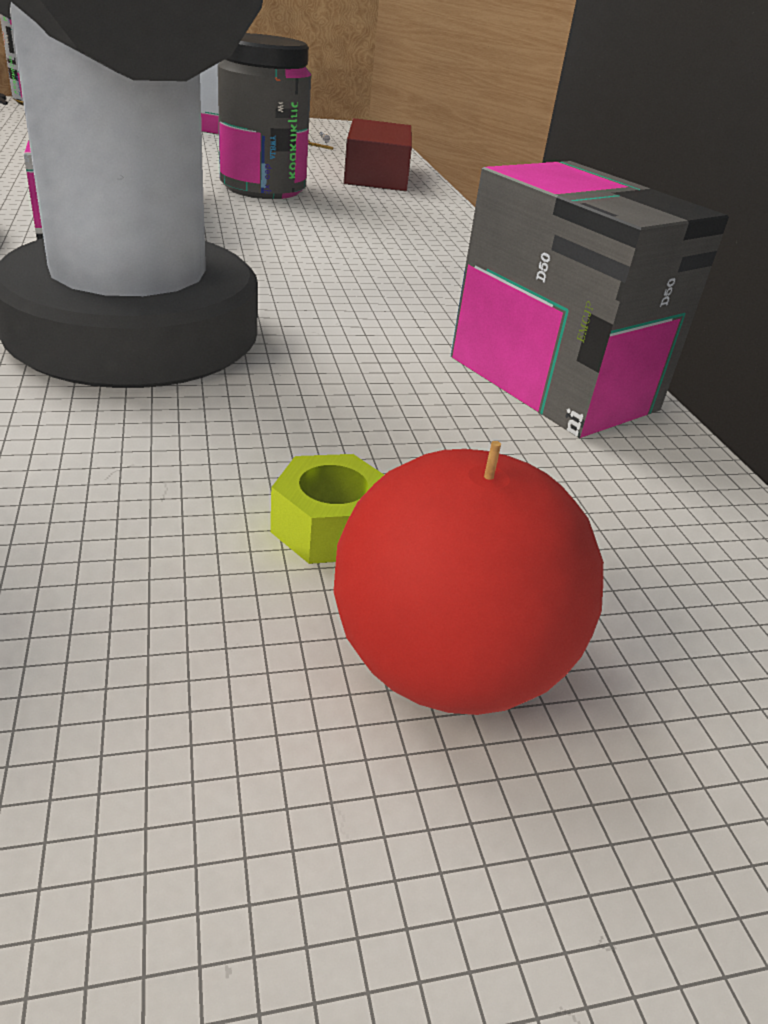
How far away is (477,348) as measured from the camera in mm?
405

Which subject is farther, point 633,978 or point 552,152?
point 552,152

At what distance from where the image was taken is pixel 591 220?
0.328 m

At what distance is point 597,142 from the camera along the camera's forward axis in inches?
34.83

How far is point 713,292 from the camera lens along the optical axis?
70.6 centimetres

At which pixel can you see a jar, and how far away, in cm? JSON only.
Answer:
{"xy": [264, 117], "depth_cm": 59.0}

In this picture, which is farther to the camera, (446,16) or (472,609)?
(446,16)

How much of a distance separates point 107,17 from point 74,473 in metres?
0.164

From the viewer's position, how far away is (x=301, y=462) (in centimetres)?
28.9

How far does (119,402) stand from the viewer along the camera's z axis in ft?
1.149

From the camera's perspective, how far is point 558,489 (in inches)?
8.30

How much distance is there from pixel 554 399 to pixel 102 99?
0.753 ft

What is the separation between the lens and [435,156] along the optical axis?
11.743 feet

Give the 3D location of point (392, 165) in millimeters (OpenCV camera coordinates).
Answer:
(7, -300, 682)

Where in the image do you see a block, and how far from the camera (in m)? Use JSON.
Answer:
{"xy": [378, 154], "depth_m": 0.677}

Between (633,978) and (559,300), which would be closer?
(633,978)

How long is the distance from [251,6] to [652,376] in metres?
0.234

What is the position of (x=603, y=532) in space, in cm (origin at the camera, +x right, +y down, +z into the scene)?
(8.6, 0.8, 30.9)

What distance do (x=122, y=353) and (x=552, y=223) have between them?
19.7 centimetres
